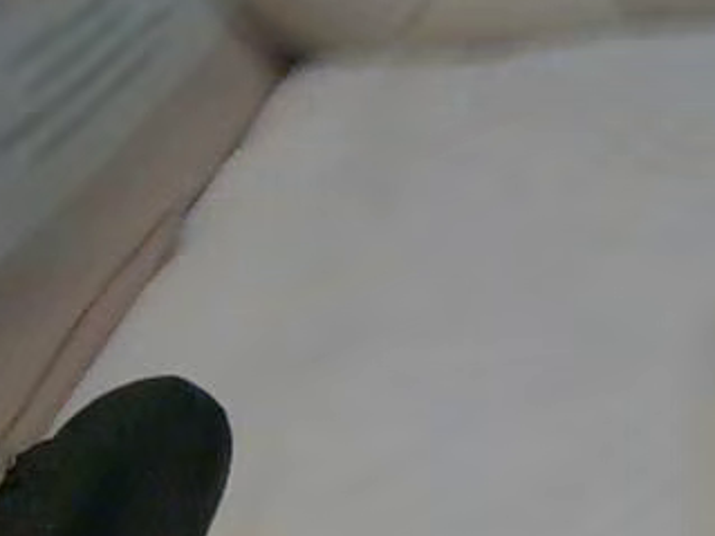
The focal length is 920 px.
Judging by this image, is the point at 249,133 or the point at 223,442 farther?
the point at 249,133

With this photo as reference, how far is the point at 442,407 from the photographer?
0.486 m

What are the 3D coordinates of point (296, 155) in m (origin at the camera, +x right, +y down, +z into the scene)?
(-0.054, -0.101, 0.874)

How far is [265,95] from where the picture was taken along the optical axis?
1044mm

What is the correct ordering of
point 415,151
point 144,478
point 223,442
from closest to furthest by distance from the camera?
point 144,478
point 223,442
point 415,151

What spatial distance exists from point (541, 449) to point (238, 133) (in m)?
0.588

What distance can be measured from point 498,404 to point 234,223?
342 mm

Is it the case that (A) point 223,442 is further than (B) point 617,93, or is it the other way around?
(B) point 617,93

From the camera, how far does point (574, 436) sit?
0.447 m

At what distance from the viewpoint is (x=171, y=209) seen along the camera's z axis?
77.8cm

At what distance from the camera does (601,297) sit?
56.8cm

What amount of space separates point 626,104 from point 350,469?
55.6 centimetres

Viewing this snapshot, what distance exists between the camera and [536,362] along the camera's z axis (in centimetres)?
51.2

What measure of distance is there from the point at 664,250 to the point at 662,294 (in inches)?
2.46

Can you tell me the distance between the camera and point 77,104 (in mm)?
729

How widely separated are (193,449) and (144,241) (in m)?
0.648

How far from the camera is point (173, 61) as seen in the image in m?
0.914

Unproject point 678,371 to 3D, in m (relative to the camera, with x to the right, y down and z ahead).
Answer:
(0.174, 0.056, 0.485)

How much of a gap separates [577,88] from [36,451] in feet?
2.939

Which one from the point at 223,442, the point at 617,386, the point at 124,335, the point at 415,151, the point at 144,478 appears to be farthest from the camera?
the point at 415,151

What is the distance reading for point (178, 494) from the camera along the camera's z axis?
90mm

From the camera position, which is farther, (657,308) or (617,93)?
(617,93)

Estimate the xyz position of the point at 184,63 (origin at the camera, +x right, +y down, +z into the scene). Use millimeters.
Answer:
(-165, -195, 936)
